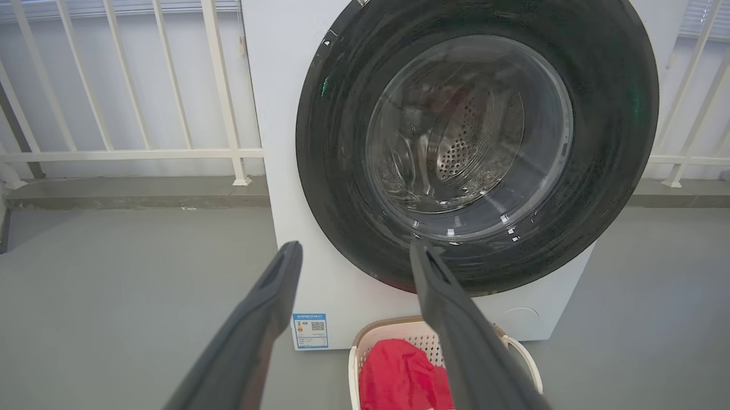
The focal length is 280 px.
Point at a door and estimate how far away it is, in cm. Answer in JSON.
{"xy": [336, 170], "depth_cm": 39.8}
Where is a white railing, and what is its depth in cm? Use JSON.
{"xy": [132, 153], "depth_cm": 111.4}
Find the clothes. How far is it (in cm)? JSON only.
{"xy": [400, 376], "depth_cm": 44.1}
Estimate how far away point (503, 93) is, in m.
0.395
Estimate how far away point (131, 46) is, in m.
0.964
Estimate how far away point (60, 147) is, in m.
1.082
